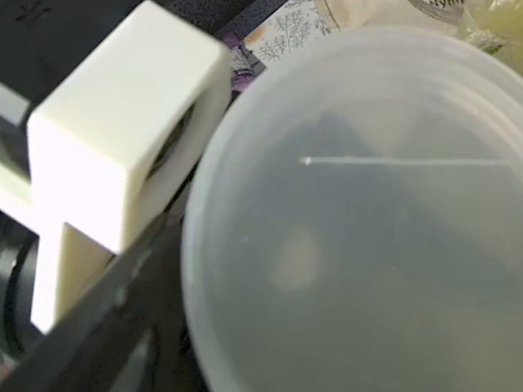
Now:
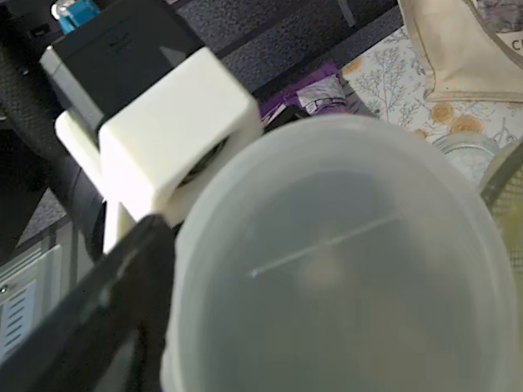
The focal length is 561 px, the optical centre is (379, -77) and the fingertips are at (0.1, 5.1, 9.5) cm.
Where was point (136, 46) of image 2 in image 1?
[54, 13]
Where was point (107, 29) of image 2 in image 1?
[9, 0]
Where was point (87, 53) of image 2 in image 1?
out of view
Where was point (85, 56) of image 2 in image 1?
out of view
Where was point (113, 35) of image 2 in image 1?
[20, 6]
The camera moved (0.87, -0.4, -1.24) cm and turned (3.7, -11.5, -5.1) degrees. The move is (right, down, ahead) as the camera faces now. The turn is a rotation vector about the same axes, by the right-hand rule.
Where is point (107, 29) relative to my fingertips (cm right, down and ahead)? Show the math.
Same point in image 1: (9, 0)
Lens distortion: small, but non-square pixels can throw off triangulation
Estimated depth ≈ 14.3 cm
Right of the camera ≈ -7.0 cm
Down from the camera ≈ 2.5 cm
From the fingertips = (right, down, depth) − fingertips = (-7.0, 2.5, 14.3) − (0.1, 5.1, 9.5) = (-7.1, -2.6, 4.8) cm
Between the fingers? no
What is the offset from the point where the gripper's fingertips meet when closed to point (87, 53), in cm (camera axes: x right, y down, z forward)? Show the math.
Same point in image 1: out of view, so can't triangulate
Estimated depth ≈ 13.8 cm
Right of the camera ≈ -7.2 cm
Down from the camera ≈ 3.0 cm
From the fingertips = (right, down, depth) − fingertips = (-7.2, 3.0, 13.8) − (0.1, 5.1, 9.5) = (-7.3, -2.1, 4.3) cm
Between the fingers? no
